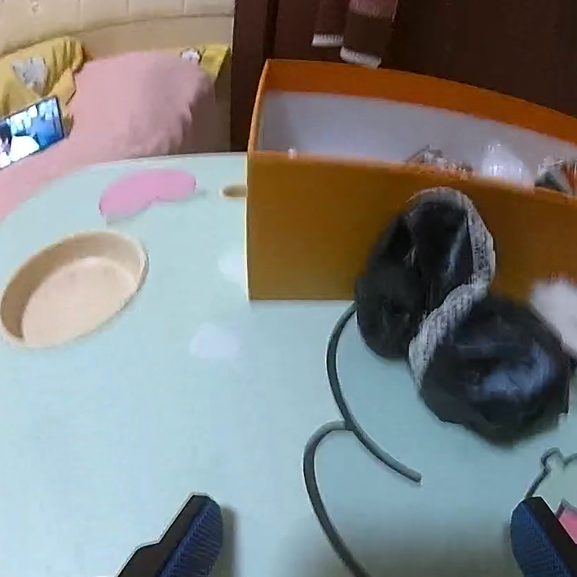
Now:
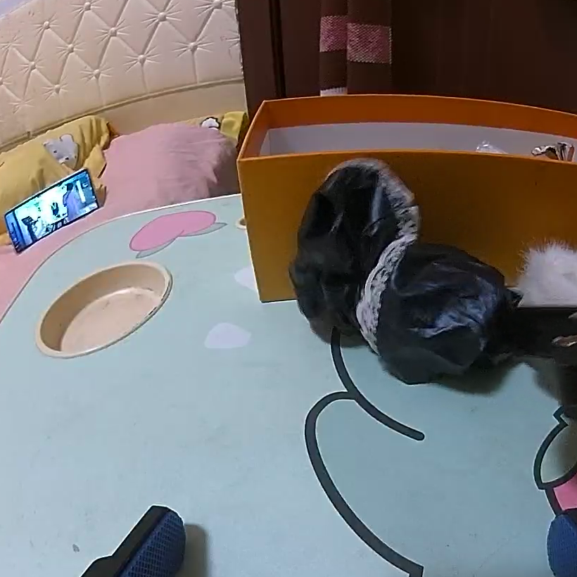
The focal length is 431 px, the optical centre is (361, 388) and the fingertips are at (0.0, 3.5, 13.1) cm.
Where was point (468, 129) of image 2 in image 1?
[480, 124]
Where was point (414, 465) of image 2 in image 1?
[410, 510]
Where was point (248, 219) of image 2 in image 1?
[250, 216]
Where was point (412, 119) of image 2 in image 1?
[430, 106]
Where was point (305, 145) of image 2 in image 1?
[305, 119]
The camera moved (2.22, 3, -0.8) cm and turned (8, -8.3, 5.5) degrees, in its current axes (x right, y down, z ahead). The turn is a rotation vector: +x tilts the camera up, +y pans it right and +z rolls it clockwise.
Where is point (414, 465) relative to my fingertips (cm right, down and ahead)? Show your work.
In image 1: (410, 510)
Lens distortion: small
Without the rotation = (410, 510) rotated by (-8, 8.3, -5.5) degrees = (495, 574)
Disparity in y = 574 - 465 = 109 px
Pixels from centre = 574 - 388 = 186 px
Depth = (focal length · move down - pixels from centre · move ahead) / disparity = (431 · 3 - 186 · (-0.8)) / 109 = (1293 - (-148.8)) / 109 = 1441.8 / 109 = 13.2 cm
Right of the camera = (x - centre x) · depth / focal length = (414 - 361) · 13.2 / 431 = 1.6 cm
Down from the camera = (y - centre y) · depth / focal length = (465 - 388) · 13.2 / 431 = 2.4 cm
Offset = (right, down, depth) - fingertips = (1.6, 2.4, 13.2) - (0.0, 3.5, 13.1) = (1.6, -1.1, 0.1) cm
Between the fingers? maybe
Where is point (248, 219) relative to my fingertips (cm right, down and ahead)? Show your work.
In image 1: (250, 216)
Lens distortion: large, but it mostly cancels out here
Without the rotation = (250, 216) rotated by (-8, 8.3, -5.5) degrees = (306, 294)
Disparity in y = 294 - 219 = 75 px
Pixels from centre = 294 - 388 = -94 px
Depth = (focal length · move down - pixels from centre · move ahead) / disparity = (431 · 3 - (-94) · (-0.8)) / 75 = (1293 - 75.2) / 75 = 1217.8 / 75 = 16.2 cm
Right of the camera ≈ -4.6 cm
Down from the camera ≈ -6.8 cm
Offset = (right, down, depth) - fingertips = (-4.6, -6.8, 16.2) - (0.0, 3.5, 13.1) = (-4.6, -10.3, 3.1) cm
Between the fingers? no
